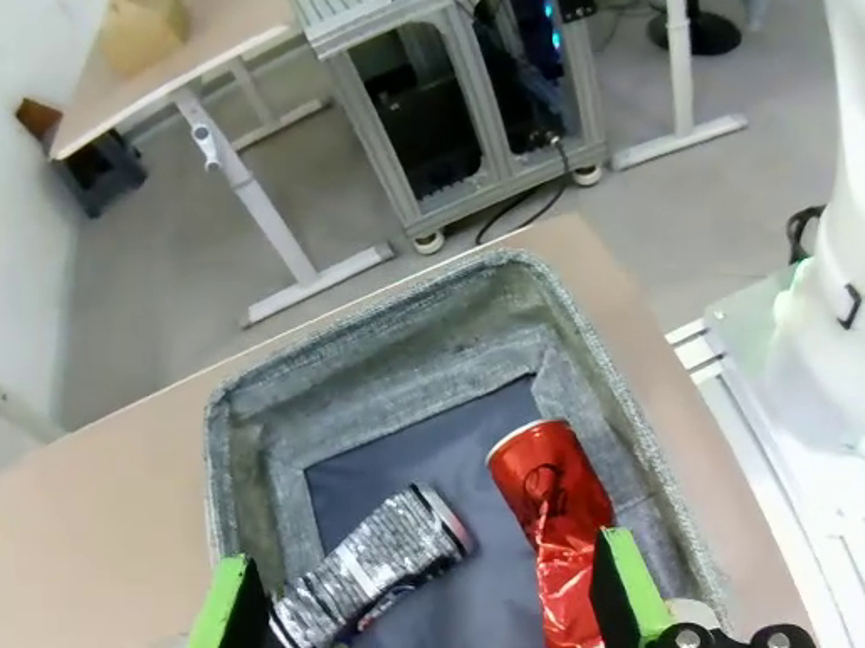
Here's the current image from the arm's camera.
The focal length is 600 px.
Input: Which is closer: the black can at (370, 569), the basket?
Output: the black can
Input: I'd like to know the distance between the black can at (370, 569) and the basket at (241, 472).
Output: approximately 10.5 cm
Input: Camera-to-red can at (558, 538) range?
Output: approximately 26.7 cm
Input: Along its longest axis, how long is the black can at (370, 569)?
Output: approximately 12.2 cm
